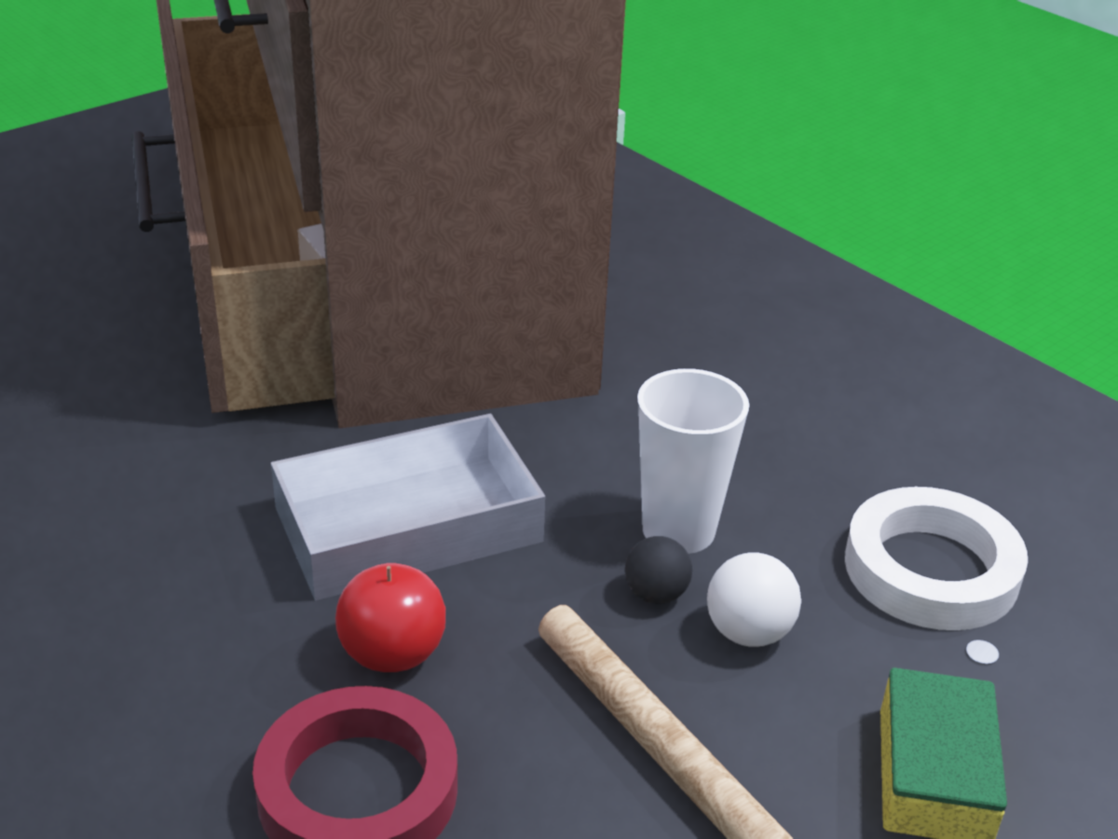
(1) how far is it the tray at (404, 498) to the coin at (982, 653)
Solution: Approximately 39.1 centimeters.
(2) Answer this for the image: the coin at (982, 653) closer to the camera than the surface at (413, 405)? Yes or no?
Solution: Yes.
(3) between the surface at (619, 292) and the surface at (38, 537) which is further from camera
Solution: The surface at (619, 292) is farther.
